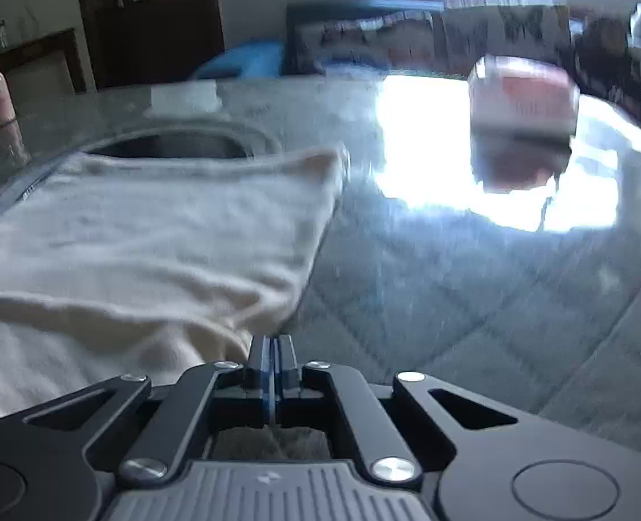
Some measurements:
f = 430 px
<question>What's the distance from my viewpoint to the spot at [12, 256] in cm? Roughly is fine.</question>
<answer>The spot at [12, 256] sits 25 cm from the camera.</answer>
<question>Which has the lower depth value, the spot at [507, 43] or the spot at [455, 185]?</question>
<answer>The spot at [507, 43] and the spot at [455, 185] differ in depth, and the closer of them is the spot at [455, 185].</answer>
<question>Could you estimate how far the spot at [369, 298] is from the camera in cm? Roughly is fine.</question>
<answer>From the viewpoint of this photo, the spot at [369, 298] is 22 cm away.</answer>
<question>In this photo, does the spot at [229, 167] lie less than 20 cm from the point the shot was taken from?</question>
<answer>No</answer>
<question>how far away is the spot at [290, 311] from the camera in this shot
(in cm) Roughly is fine.</question>
<answer>The scene depth at the spot at [290, 311] is 21 cm.</answer>
